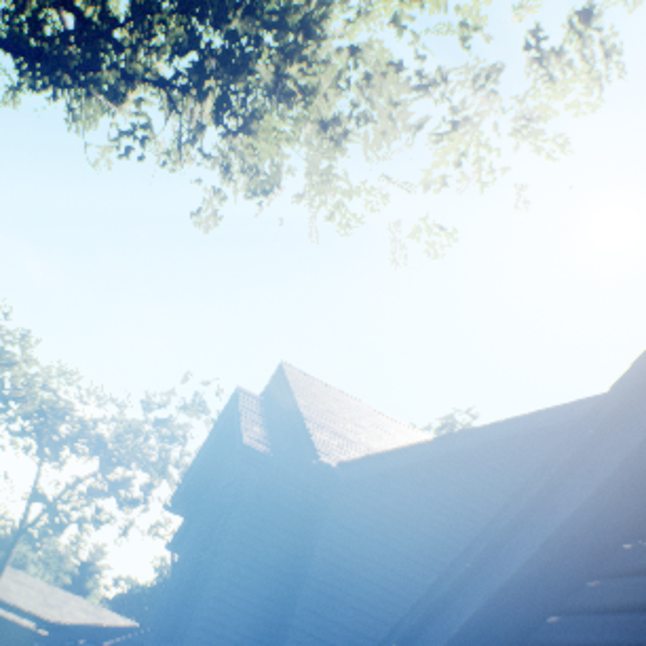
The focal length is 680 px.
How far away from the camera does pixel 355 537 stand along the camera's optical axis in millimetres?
11086

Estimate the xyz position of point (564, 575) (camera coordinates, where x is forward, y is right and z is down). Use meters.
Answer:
(3.93, 1.33, 1.45)

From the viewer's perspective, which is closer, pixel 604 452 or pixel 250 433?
pixel 604 452

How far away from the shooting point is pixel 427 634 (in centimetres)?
401

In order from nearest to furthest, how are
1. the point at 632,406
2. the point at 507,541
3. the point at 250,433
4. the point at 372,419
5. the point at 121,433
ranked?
the point at 632,406 < the point at 507,541 < the point at 250,433 < the point at 372,419 < the point at 121,433

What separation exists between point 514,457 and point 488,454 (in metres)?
0.56

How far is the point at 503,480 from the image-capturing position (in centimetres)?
1289

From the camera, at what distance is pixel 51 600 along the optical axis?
37.7m

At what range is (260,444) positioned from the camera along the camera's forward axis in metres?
11.3

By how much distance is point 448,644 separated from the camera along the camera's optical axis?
3.84 meters

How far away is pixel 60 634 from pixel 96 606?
478 centimetres

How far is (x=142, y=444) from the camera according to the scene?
112ft

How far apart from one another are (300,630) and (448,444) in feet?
13.7

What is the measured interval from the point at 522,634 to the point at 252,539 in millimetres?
7378

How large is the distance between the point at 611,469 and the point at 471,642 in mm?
1445

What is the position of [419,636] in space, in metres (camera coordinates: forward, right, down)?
(4.07, 0.57, 1.93)

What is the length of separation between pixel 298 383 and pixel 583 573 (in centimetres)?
1257

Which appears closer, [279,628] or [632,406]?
[632,406]

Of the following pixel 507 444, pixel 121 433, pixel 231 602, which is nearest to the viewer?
pixel 231 602

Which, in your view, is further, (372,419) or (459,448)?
(372,419)

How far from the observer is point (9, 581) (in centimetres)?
3714

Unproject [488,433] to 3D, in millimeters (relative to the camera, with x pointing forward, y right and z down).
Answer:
(12657, 2879, 2094)

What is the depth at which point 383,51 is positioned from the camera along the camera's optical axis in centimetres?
1075
